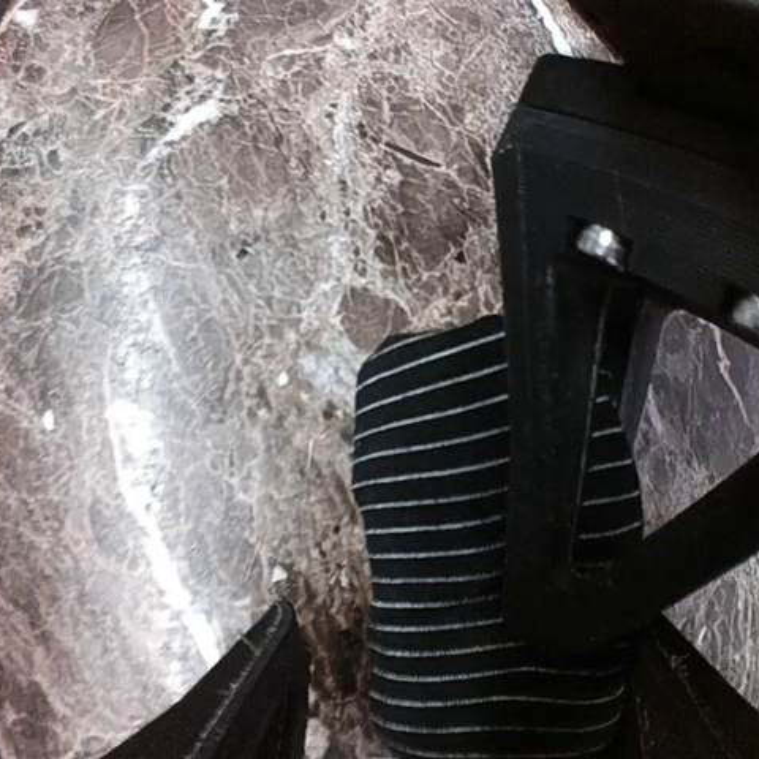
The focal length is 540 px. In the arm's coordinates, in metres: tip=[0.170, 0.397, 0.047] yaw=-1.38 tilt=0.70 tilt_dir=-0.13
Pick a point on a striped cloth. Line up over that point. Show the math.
Striped cloth: at (460, 691)
Going straight down, the gripper lands at: (457, 653)
Offset right in the image ≈ -0.002 m
Offset up in the image ≈ -0.005 m
Image right, in the arm's axes = (cos(yaw), sin(yaw)) = (cos(-1.38), sin(-1.38)) = (0.190, -0.982)
Image up, in the arm's axes = (-sin(yaw), cos(yaw)) = (0.982, 0.190)
Move = offset right · image right + offset up · image up = -0.002 · (0.190, -0.982) + (-0.005) · (0.982, 0.190) = (-0.005, 0.001) m
Target = tip + move = (0.170, 0.397) + (-0.005, 0.001) = (0.165, 0.398) m
Length of the move = √((-0.005)² + 0.001²) = 0.005 m
Lined up to begin with (within 0.02 m)? 0.005 < 0.02, so yes
